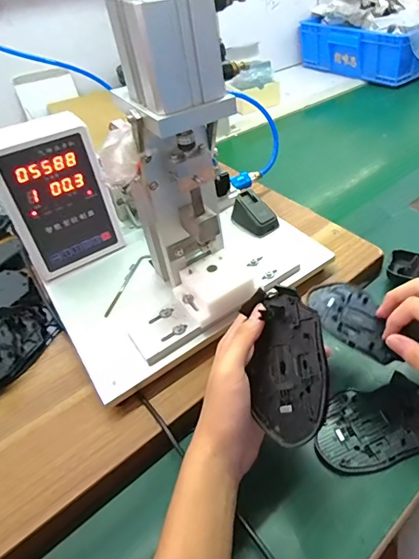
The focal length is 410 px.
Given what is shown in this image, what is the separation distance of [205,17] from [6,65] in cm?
76.7

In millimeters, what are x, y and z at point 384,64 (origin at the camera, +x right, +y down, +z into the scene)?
(488, -600, 998)

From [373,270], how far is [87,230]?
376mm

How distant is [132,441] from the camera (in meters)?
0.42

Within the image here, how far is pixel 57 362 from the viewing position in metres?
0.50

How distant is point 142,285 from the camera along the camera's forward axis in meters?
0.52

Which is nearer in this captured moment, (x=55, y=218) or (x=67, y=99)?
(x=55, y=218)

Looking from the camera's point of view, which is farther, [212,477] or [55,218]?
[55,218]

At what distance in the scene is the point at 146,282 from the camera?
52.3 centimetres

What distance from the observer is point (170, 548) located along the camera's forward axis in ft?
1.03

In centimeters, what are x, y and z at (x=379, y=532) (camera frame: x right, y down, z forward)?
(14.2, 19.9, 35.8)

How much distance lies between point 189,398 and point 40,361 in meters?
0.18

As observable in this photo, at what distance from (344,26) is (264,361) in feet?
3.67

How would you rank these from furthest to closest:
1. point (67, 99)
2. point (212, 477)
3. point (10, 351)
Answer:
point (67, 99) > point (10, 351) > point (212, 477)

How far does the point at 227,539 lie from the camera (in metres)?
0.33

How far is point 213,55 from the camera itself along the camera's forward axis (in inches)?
11.92

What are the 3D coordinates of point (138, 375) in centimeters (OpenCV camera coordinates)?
(-6.3, 8.5, 43.4)

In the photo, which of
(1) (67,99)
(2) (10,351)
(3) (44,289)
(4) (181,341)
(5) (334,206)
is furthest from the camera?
(1) (67,99)

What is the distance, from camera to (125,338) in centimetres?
46.2

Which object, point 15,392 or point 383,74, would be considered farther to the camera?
point 383,74

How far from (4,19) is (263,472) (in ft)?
3.06

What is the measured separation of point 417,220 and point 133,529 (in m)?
0.53

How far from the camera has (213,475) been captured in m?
0.33
